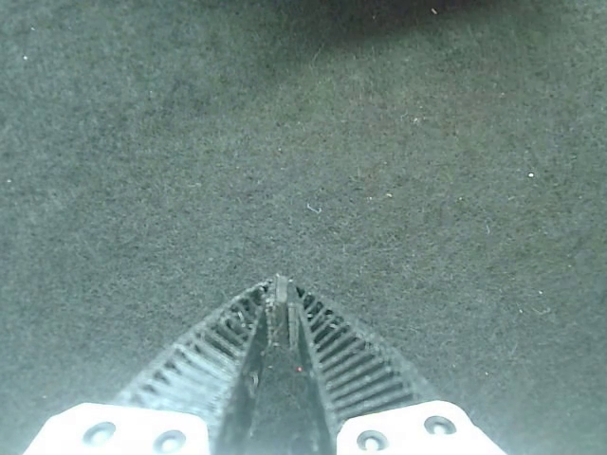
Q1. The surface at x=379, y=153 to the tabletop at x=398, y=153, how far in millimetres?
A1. 6

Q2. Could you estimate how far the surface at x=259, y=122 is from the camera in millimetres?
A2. 150

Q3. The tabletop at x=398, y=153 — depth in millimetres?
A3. 145

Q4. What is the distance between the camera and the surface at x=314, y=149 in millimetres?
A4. 148

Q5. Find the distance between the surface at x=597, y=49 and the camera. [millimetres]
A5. 145

